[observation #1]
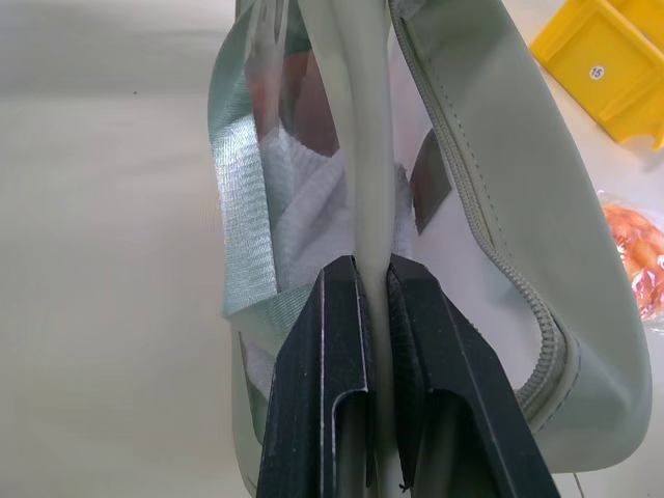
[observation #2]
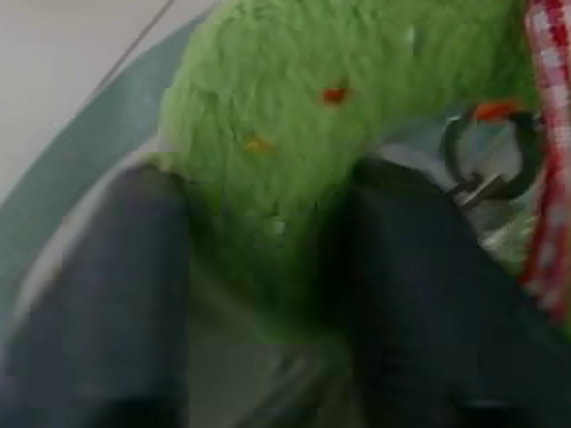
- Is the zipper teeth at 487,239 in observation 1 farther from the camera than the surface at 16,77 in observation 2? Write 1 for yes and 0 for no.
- 0
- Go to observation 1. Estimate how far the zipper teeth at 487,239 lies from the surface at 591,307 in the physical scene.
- 27 millimeters.
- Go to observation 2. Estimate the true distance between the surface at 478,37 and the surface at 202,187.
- 36 millimeters.
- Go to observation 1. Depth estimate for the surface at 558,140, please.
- 103 millimeters.
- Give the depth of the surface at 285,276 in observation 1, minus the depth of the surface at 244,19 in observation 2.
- 43 millimeters.
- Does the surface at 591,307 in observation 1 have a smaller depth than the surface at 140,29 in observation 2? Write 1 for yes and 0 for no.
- 1
